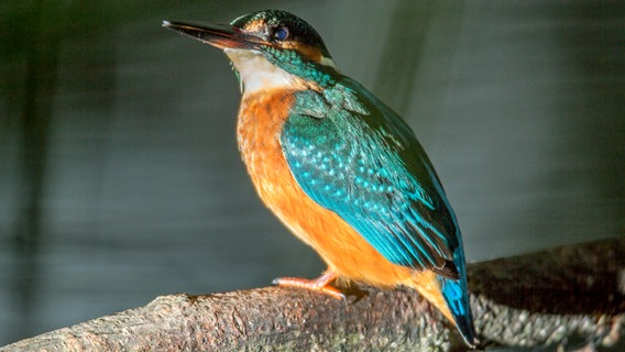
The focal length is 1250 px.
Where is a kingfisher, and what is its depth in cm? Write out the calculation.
Pixel: (338, 165)
Edge pixels: (232, 23), (473, 343)
Apparent span = sqrt((473 - 232)**2 + (343 - 23)**2) = 401 px
Physical span ~ 13.6 cm
Distance from the camera = focal length * physical span / apparent span = 1250 * 13.6 / 401 = 42.4 cm
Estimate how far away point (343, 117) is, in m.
0.43
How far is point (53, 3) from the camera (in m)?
0.29
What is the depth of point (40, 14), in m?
0.29
